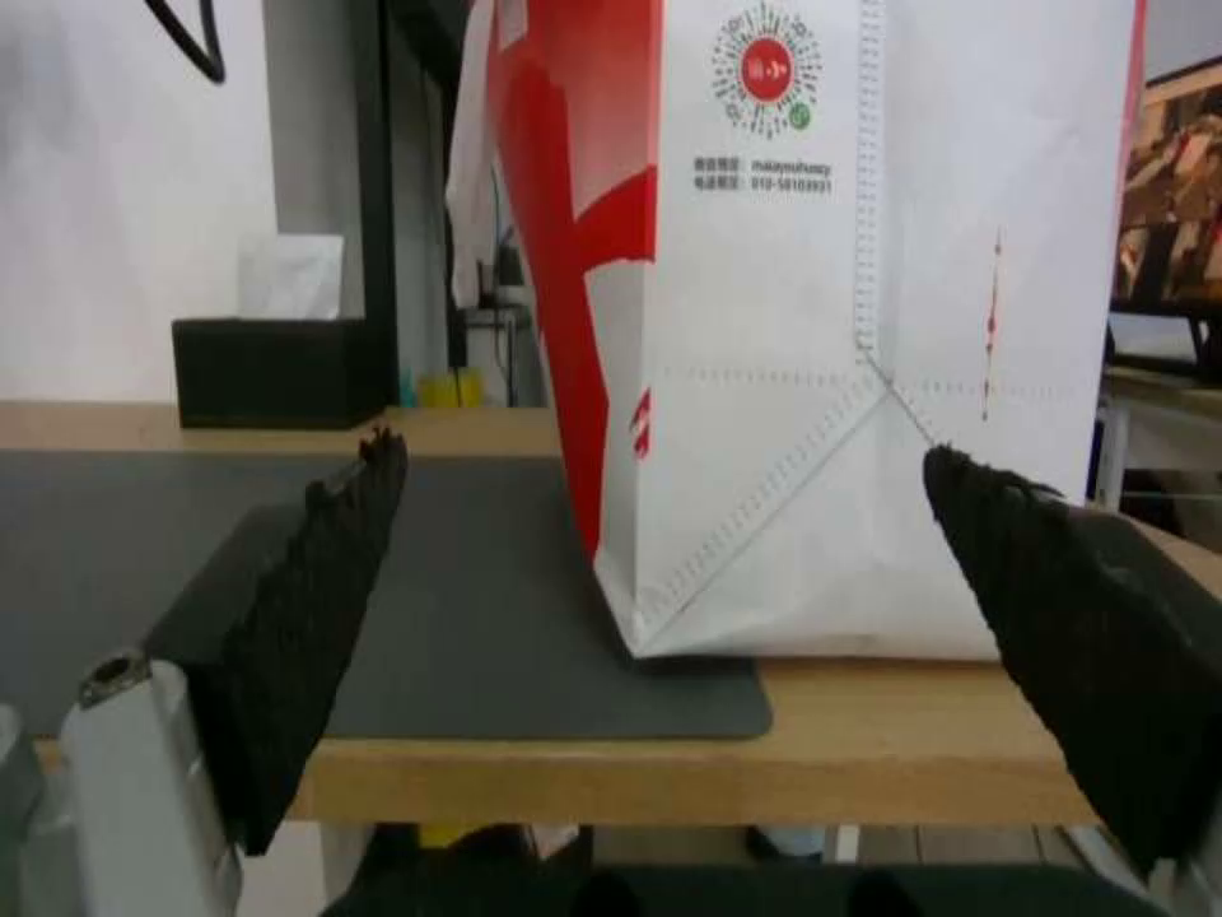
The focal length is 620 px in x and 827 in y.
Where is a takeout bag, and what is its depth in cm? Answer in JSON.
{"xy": [828, 320], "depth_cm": 25.8}
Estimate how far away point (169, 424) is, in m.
0.70
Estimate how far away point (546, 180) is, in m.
0.30
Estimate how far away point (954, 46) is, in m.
0.25
